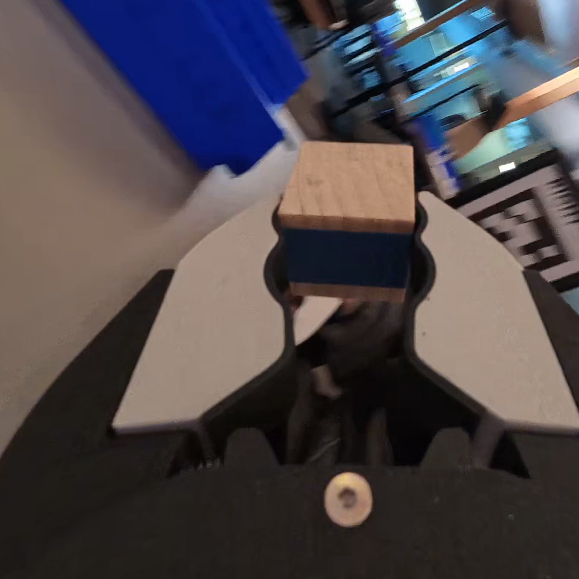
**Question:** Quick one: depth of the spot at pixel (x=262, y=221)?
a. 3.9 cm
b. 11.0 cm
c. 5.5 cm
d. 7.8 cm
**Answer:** b. 11.0 cm

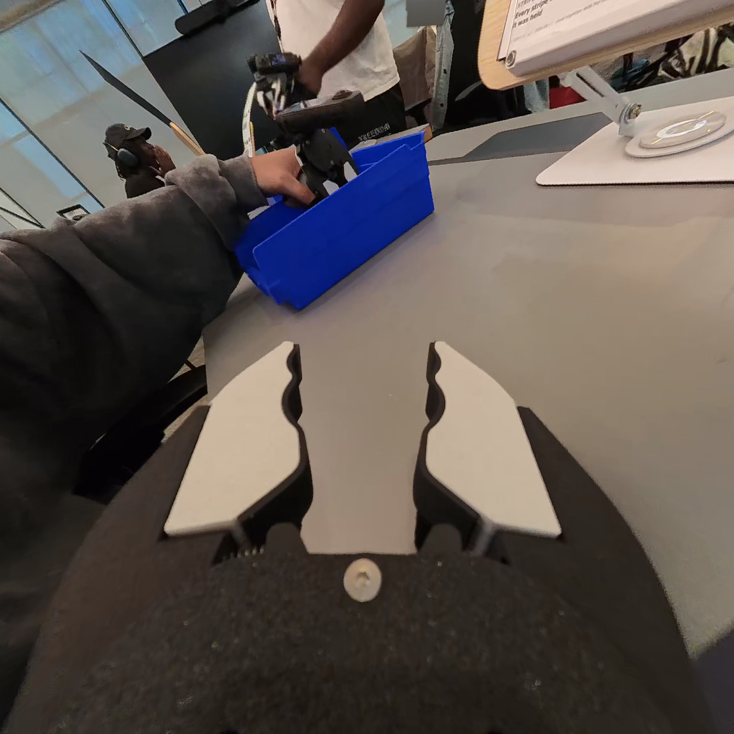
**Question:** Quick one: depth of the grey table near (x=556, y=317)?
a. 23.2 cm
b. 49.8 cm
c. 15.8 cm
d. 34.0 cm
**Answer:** a. 23.2 cm

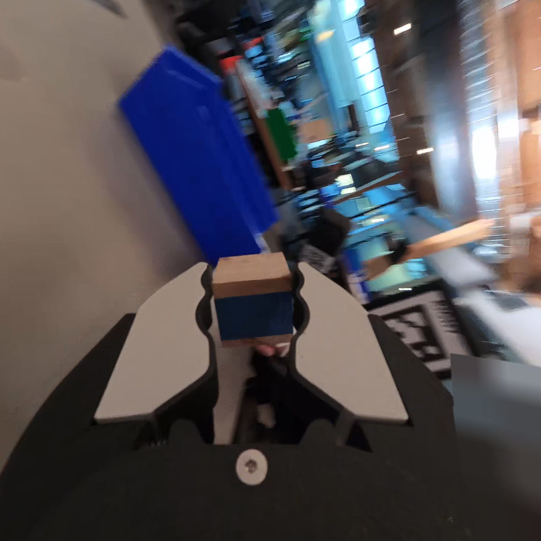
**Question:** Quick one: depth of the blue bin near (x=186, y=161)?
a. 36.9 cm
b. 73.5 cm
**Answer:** a. 36.9 cm

